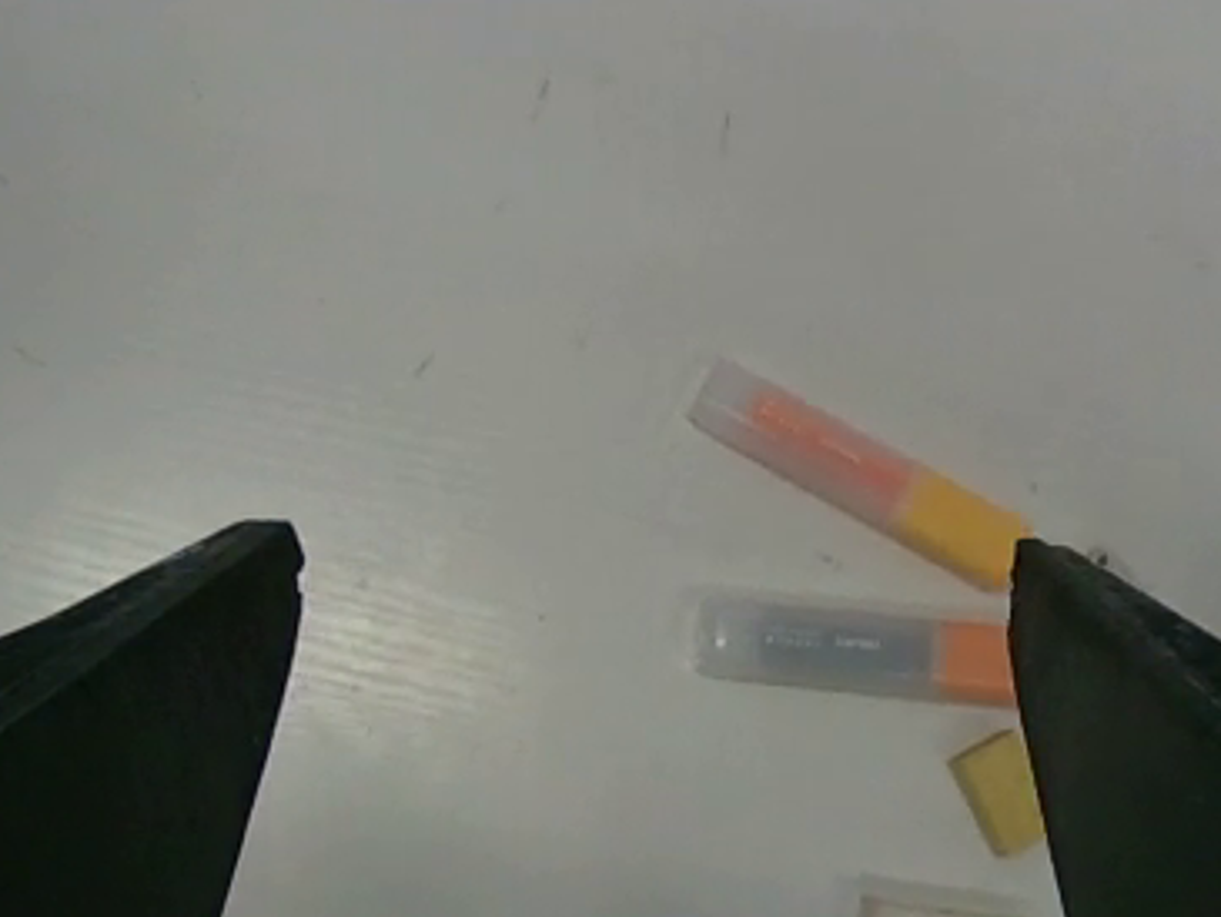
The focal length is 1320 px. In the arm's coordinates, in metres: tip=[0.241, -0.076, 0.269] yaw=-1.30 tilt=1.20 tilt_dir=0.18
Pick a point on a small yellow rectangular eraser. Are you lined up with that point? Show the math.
Small yellow rectangular eraser: pixel (991, 771)
Spot straight below the gripper: (495, 725)
Error right in the image ≈ 0.150 m
Error up in the image ≈ -0.012 m
Image right, in the arm's axes = (cos(yaw), sin(yaw)) = (cos(-1.30), sin(-1.30)) = (0.267, -0.964)
Image up, in the arm's axes = (-sin(yaw), cos(yaw)) = (0.964, 0.267)
Move = error right × image right + error up × image up = 0.150 × (0.267, -0.964) + (-0.012) × (0.964, 0.267) = (0.028, -0.148) m
Goal = tip + move = (0.241, -0.076) + (0.028, -0.148) = (0.269, -0.224) m
Distance to move = √(0.028² + (-0.148)²) = 0.151 m
Lined up (within 0.02 m)? 0.151 ≥ 0.02, so no
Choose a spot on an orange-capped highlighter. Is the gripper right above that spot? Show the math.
Orange-capped highlighter: pixel (858, 473)
Spot straight below the gripper: (495, 725)
Error right in the image ≈ 0.108 m
Error up in the image ≈ 0.080 m
Image right, in the arm's axes = (cos(yaw), sin(yaw)) = (cos(-1.30), sin(-1.30)) = (0.267, -0.964)
Image up, in the arm's axes = (-sin(yaw), cos(yaw)) = (0.964, 0.267)
Move = error right × image right + error up × image up = 0.108 × (0.267, -0.964) + 0.080 × (0.964, 0.267) = (0.106, -0.083) m
Goal = tip + move = (0.241, -0.076) + (0.106, -0.083) = (0.347, -0.159) m
Distance to move = √(0.106² + (-0.083)²) = 0.135 m
Lined up (within 0.02 m)? 0.135 ≥ 0.02, so no
